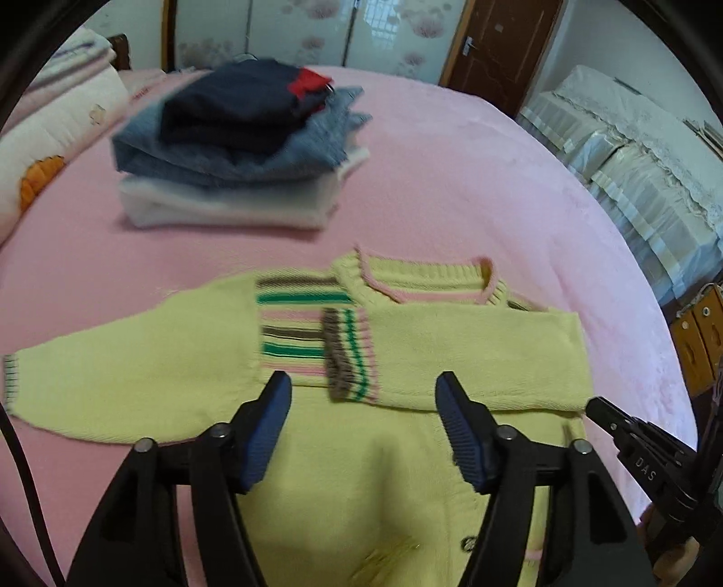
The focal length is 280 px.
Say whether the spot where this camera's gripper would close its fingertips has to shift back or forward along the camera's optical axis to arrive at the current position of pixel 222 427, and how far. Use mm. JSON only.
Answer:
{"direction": "back", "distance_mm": 58}

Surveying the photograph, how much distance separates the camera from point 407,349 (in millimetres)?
209

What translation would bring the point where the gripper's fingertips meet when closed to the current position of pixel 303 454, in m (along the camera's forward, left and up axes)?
(0.028, 0.036, -0.060)

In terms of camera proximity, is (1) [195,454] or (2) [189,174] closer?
(1) [195,454]

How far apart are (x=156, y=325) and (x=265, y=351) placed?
0.10 meters

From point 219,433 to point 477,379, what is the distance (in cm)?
19.3

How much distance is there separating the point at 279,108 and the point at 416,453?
0.29 meters

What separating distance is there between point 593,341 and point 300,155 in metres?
0.41

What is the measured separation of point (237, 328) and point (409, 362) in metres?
0.13

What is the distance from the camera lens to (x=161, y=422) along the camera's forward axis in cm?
14.3

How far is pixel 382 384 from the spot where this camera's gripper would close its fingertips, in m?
0.07

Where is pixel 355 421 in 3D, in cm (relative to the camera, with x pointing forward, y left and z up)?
(17.7, 0.3, -7.7)

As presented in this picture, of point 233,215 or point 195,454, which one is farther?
point 233,215

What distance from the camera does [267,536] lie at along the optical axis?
122mm

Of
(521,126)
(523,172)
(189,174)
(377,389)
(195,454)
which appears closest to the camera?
(195,454)

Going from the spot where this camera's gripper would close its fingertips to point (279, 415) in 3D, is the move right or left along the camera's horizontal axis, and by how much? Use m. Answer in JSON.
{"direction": "left", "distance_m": 0.031}

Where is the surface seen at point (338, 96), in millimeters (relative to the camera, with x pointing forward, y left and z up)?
(288, 29, 275)

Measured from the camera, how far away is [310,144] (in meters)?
0.21

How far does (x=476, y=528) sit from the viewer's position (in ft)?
0.46

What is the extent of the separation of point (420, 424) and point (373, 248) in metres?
0.18

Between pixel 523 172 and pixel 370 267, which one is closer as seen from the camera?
pixel 370 267

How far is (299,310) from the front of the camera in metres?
0.21

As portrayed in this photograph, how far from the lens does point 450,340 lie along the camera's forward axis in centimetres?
21.8

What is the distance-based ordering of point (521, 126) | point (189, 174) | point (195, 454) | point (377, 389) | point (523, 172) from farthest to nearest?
point (521, 126)
point (523, 172)
point (189, 174)
point (377, 389)
point (195, 454)

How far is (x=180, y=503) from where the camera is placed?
12.0cm

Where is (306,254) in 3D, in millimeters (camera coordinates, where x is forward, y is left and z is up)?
(259, 51, 49)

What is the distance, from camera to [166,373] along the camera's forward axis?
16.4cm
